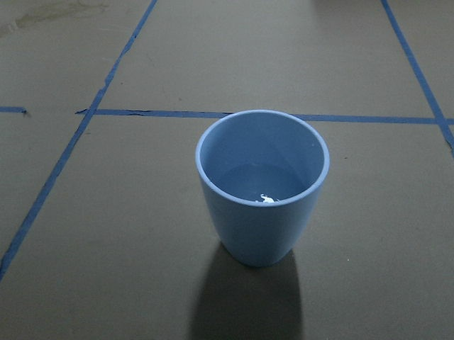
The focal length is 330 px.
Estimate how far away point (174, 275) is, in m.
0.256
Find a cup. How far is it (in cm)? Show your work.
Location: (262, 159)
Endpoints: (226, 249), (280, 113)
Size in pixels = sqrt((280 - 226)**2 + (249 - 113)**2) = 146 px
Actual size ~ 10.9 cm
Distance from the camera = focal length * actual size / size in pixels = 330 * 10.9 / 146 = 24.6 cm
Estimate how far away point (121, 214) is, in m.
0.294
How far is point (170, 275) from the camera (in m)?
0.256
